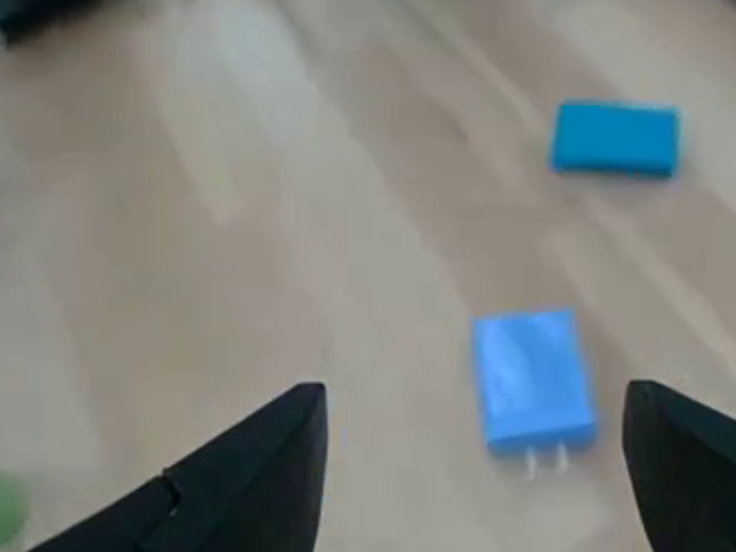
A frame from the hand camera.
### What's the spatial distance between the spot at pixel 694,281 and the spot at pixel 378,102? In mm, please. Tell me briefly.
Straight line: 208 millimeters.

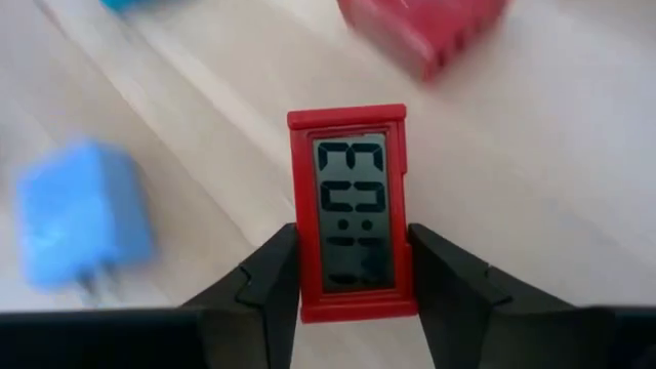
### What's the spatial distance between the spot at pixel 336,235 and the spot at pixel 552,302? In mm, please. Tell me briefly.
Straight line: 52 millimeters.

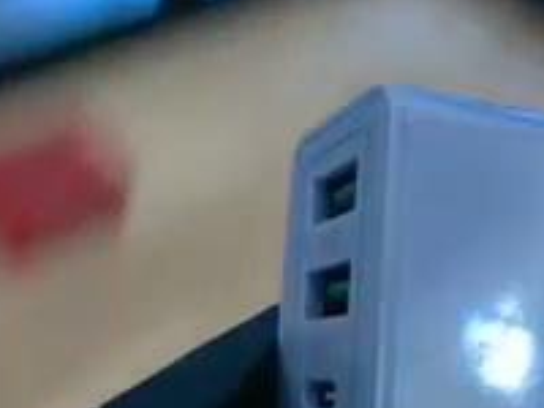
### What's the spatial distance between the spot at pixel 466,319 and the spot at pixel 205,142? In mm, please. Tell me briefly.
Straight line: 378 millimeters.

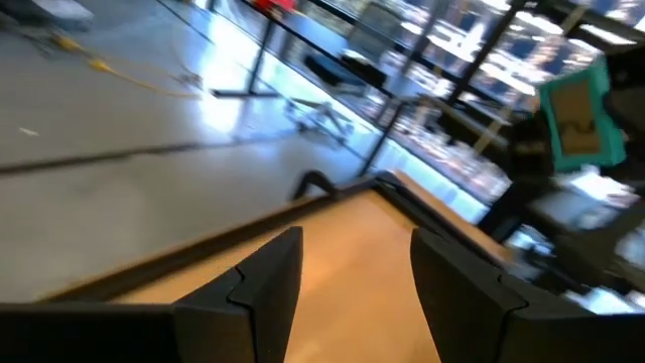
### What's the spatial distance between the spot at pixel 249,170 and the spot at pixel 286,168? In mm, please. Tell me briefly.
Straight line: 299 millimeters.

